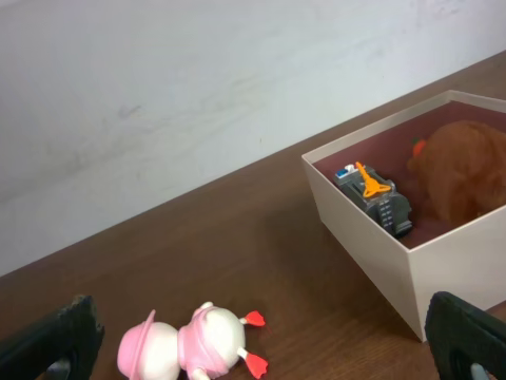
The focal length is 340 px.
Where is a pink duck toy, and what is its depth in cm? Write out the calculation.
Location: (200, 349)
Endpoints: (121, 342), (244, 340)
Span in pixels = √((244 − 121)² + (342 − 340)²) = 123 px
True span ≈ 10.2 cm
Distance from the camera = focal length × true span ÷ span in pixels = 340 × 10.2 ÷ 123 = 28.2 cm
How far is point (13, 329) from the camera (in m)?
0.446
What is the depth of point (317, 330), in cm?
29.2
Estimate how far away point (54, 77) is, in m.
0.505
